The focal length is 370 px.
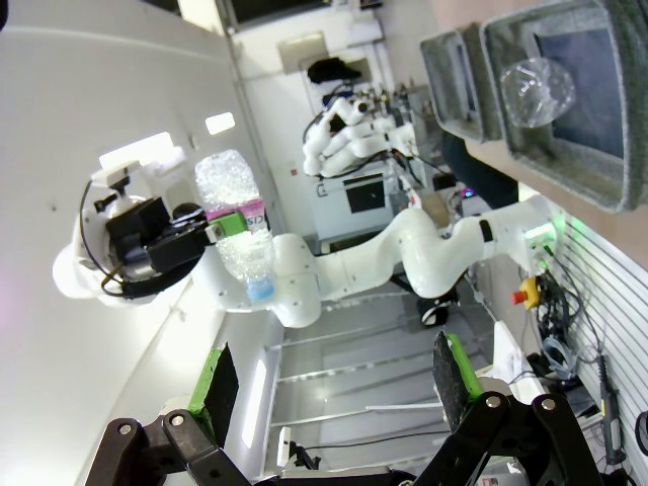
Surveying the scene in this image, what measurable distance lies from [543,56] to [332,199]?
3.976 metres

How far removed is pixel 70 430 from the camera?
4.307 ft

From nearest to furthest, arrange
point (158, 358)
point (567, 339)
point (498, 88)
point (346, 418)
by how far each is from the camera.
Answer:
point (498, 88) < point (567, 339) < point (158, 358) < point (346, 418)

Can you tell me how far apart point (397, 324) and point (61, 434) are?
11.986 ft

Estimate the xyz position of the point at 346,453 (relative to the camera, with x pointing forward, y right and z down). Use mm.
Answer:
(3112, 244, 1891)

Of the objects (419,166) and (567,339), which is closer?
(567,339)

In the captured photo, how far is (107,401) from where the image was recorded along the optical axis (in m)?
1.628

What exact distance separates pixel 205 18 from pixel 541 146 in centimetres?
607.6

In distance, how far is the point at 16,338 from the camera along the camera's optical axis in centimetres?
118.7

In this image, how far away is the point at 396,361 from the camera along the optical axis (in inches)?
151.37

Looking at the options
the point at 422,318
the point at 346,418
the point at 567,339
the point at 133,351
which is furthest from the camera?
the point at 422,318

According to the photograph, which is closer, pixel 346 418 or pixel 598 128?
pixel 598 128

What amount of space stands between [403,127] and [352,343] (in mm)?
2723

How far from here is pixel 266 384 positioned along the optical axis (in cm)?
361.5

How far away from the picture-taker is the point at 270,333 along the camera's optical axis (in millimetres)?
4142

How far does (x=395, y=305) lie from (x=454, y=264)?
12.364 ft

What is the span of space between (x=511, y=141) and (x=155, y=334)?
230.2cm

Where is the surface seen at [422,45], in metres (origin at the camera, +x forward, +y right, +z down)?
(0.752, 0.240, -0.485)

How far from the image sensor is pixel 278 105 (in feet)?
18.197

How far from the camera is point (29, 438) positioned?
3.499 feet

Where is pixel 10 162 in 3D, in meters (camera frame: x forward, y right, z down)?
(1.306, -1.521, -0.436)

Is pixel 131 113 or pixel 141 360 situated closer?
pixel 141 360

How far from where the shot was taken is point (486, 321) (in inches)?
153.88
